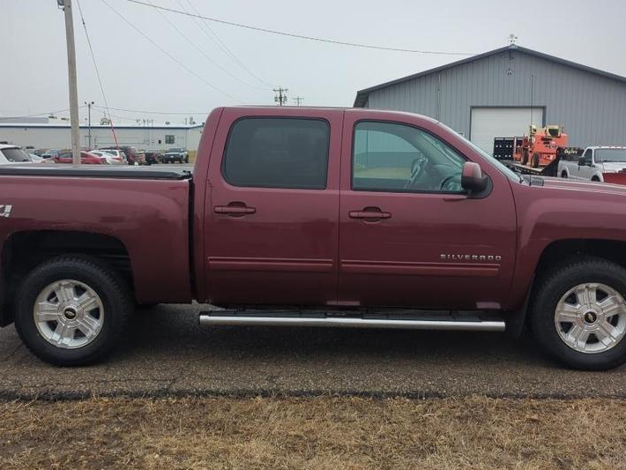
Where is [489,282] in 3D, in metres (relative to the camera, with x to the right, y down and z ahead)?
(1.24, 0.33, 4.34)

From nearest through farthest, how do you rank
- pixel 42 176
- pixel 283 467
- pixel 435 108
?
pixel 283 467 < pixel 42 176 < pixel 435 108

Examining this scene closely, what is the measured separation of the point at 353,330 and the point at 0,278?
2.87 metres

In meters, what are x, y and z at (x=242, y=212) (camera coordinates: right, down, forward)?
(-0.49, -0.16, 4.30)

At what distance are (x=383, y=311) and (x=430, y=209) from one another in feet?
2.87

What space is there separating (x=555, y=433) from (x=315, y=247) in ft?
6.17

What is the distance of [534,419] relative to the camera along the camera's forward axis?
12.1 ft

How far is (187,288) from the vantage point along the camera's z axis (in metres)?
4.44

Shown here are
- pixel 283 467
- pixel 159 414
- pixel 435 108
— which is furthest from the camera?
pixel 435 108

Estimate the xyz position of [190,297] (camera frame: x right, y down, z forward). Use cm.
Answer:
(-90, 46, 452)

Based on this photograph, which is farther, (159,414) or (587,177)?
(587,177)

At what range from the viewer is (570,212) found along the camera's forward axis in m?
4.30

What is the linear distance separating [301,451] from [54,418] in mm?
1523

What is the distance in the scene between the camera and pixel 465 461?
3172 mm

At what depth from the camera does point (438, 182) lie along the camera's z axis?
14.5ft

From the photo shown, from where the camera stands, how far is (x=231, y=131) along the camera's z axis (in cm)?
449

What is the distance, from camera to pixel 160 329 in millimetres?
5512

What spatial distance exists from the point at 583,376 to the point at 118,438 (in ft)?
10.3

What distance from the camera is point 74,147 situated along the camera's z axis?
21.4 meters

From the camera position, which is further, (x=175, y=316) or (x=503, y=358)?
(x=175, y=316)

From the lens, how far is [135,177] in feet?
14.4

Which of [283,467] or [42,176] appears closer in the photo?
[283,467]

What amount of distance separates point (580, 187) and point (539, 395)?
1.55m
